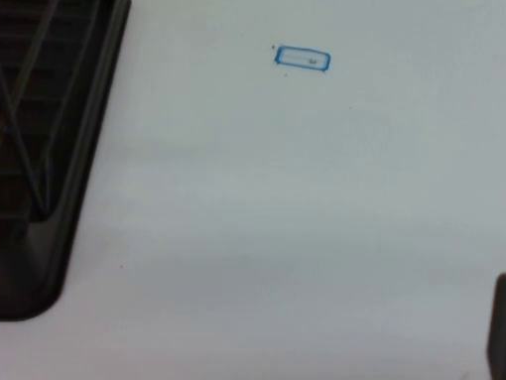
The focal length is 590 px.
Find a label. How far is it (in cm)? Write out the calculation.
Pixel: (302, 59)
Edges: (276, 53), (329, 62)
Span in the image = √((329 − 276)² + (62 − 53)²) = 54 px
Real span ≈ 3.7 cm
Distance from the camera = focal length × real span / span in the image = 590 × 3.7 / 54 = 40.4 cm
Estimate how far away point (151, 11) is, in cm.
43.6
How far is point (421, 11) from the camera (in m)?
0.473
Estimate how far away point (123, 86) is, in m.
0.375
